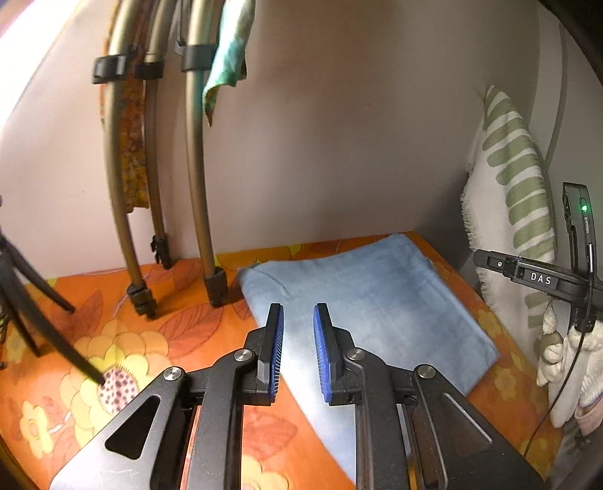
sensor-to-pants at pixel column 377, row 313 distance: 23.9 cm
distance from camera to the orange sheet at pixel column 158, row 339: 20.0 cm
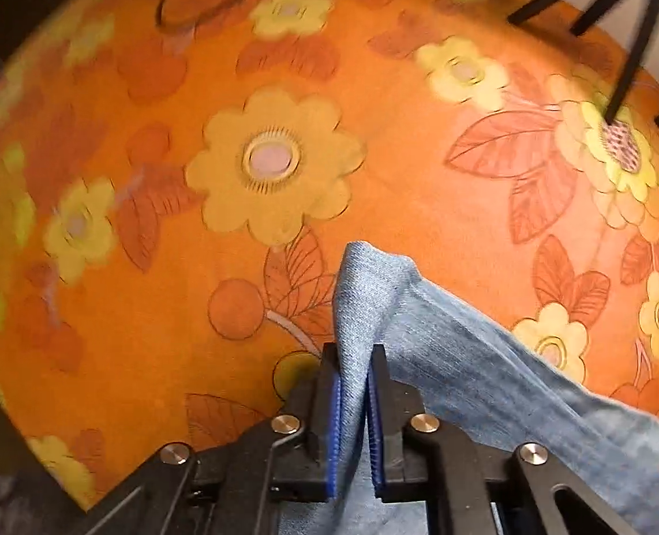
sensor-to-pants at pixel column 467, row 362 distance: 16.5 cm
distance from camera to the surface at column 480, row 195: 21.1 cm
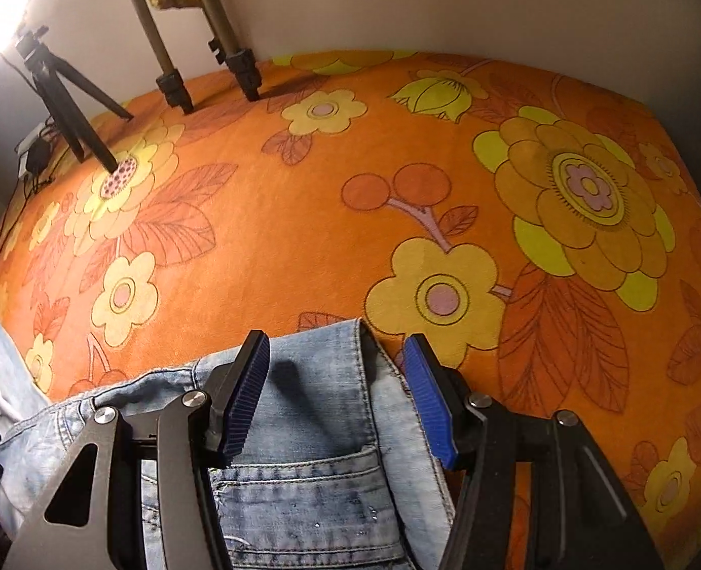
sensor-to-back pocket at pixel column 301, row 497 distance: 10.6 cm
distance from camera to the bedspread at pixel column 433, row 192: 17.1 cm
